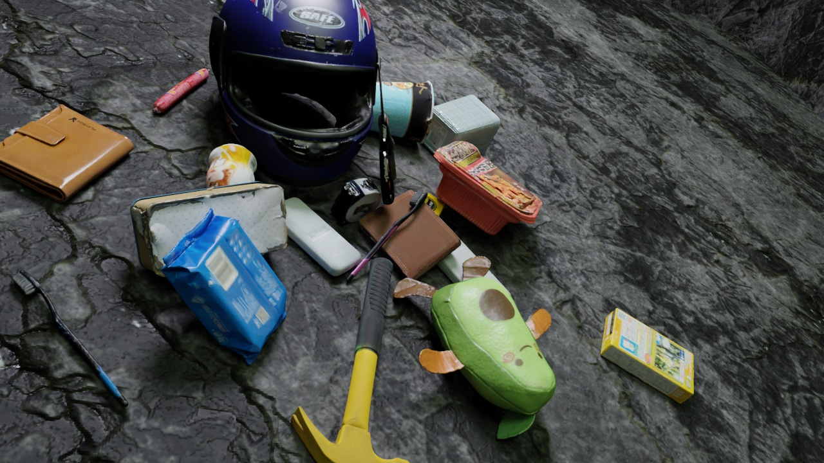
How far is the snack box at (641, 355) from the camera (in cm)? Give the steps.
Edge pixels: (603, 328), (693, 383)
True span ≈ 15.9 cm
Span in pixels = √((693 − 603)² + (383 − 328)²) = 105 px
Focal length ≈ 590 px
Depth = focal length × true span ÷ span in pixels = 590 × 15.9 ÷ 105 = 89.3 cm
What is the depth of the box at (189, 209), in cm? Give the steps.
Edge pixels: (134, 239), (285, 216)
True span ≈ 18.0 cm
Span in pixels = √((285 − 134)² + (239 − 216)²) = 153 px
Depth = focal length × true span ÷ span in pixels = 590 × 18.0 ÷ 153 = 69.4 cm
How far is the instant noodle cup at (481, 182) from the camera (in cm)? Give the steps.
Edge pixels: (438, 148), (532, 224)
True span ≈ 19.5 cm
Span in pixels = √((532 − 438)² + (224 − 148)²) = 121 px
Depth = focal length × true span ÷ span in pixels = 590 × 19.5 ÷ 121 = 95.1 cm
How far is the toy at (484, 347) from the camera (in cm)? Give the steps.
Edge pixels: (397, 283), (535, 417)
True span ≈ 24.4 cm
Span in pixels = √((535 − 397)² + (417 − 283)²) = 192 px
Depth = focal length × true span ÷ span in pixels = 590 × 24.4 ÷ 192 = 75.0 cm
